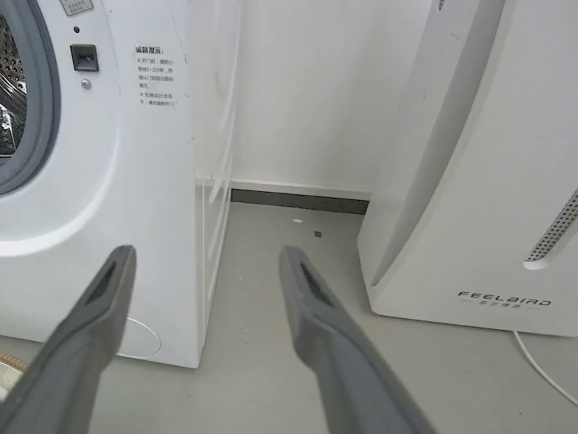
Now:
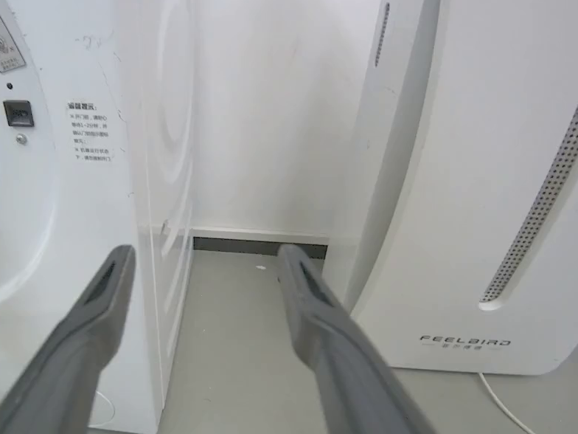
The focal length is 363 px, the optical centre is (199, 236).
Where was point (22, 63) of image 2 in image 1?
[90, 6]
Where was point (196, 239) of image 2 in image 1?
[234, 191]
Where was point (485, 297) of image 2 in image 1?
[531, 256]
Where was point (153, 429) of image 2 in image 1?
[195, 364]
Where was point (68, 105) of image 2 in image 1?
[135, 48]
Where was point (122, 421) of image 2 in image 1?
[167, 355]
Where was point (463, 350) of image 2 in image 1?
[501, 307]
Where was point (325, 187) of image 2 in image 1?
[370, 140]
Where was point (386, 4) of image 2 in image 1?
out of view
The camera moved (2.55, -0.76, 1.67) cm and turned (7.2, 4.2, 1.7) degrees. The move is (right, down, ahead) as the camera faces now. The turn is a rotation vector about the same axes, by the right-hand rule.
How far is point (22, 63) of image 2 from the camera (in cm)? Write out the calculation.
In image 1: (90, 6)
Lens distortion: small
With the camera's turn undone = (90, 6) rotated by (-7.2, -4.2, -1.7) degrees = (63, 64)
Shift in x = 63 − 22 = 41 px
Pixels from centre = 63 − 199 = -136 px
Depth = (focal length × move right − pixels from centre × move ahead) / shift = (363 × 2.55 − (-136) × 1.67) / 41 = (925.65 − (-227.12)) / 41 = 1152.77 / 41 = 28.1 cm
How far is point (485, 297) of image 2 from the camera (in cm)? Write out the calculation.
In image 1: (531, 256)
Lens distortion: too large to triangulate
Depth ≈ 53.0 cm
